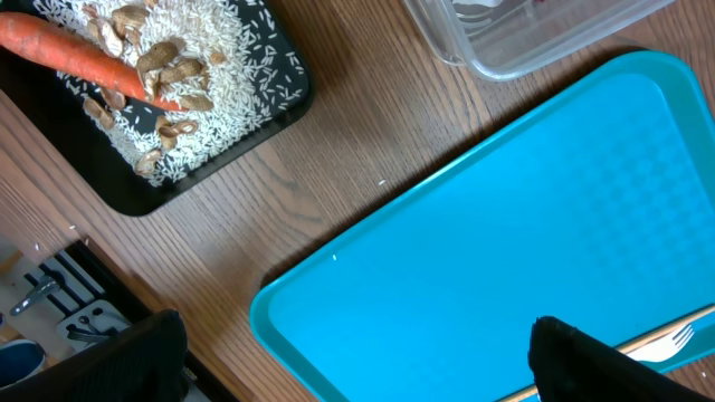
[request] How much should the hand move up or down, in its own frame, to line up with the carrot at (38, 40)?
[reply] 6.3 centimetres up
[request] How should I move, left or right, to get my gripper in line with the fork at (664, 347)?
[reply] Right
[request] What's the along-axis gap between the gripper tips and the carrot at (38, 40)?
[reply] ~19.7 centimetres
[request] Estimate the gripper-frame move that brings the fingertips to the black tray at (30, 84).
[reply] 25.0 centimetres left, then 3.3 centimetres up, then 21.3 centimetres forward
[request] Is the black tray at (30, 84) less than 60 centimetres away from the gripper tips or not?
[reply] Yes
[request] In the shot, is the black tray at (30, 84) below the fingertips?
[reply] No
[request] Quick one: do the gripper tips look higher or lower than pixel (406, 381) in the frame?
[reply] Higher
